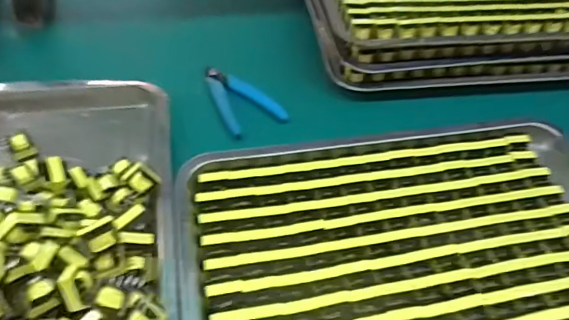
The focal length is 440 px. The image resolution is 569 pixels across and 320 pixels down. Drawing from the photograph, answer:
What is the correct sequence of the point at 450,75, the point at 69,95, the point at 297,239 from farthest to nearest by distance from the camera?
the point at 450,75 > the point at 69,95 > the point at 297,239

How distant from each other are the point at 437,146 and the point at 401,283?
0.504 feet

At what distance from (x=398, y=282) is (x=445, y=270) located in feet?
0.130

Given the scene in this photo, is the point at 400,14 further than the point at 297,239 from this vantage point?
Yes

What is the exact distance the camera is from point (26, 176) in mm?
347

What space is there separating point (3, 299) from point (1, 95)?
24.6cm

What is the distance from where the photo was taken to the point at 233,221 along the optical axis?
353 mm

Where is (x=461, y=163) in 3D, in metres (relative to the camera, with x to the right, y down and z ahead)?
(0.166, 0.003, 0.410)

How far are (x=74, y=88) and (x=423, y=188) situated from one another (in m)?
0.362

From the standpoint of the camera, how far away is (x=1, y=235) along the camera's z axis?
0.924ft

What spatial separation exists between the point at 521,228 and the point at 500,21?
0.240 metres

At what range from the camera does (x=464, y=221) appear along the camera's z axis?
36.7 centimetres

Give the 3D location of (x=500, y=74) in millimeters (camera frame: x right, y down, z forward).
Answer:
(259, -103, 524)

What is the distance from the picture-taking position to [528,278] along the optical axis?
1.108ft

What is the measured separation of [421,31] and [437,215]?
0.210 meters

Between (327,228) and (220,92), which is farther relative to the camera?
(220,92)

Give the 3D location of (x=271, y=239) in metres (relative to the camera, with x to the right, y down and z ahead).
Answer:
(-0.011, 0.063, 0.344)

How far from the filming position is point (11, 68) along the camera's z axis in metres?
0.519

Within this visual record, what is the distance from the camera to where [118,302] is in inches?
11.23

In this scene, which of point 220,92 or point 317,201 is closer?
point 317,201

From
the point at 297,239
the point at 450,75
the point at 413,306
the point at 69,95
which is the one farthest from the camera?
the point at 450,75

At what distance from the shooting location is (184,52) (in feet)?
2.038

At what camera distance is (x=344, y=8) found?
0.471 meters
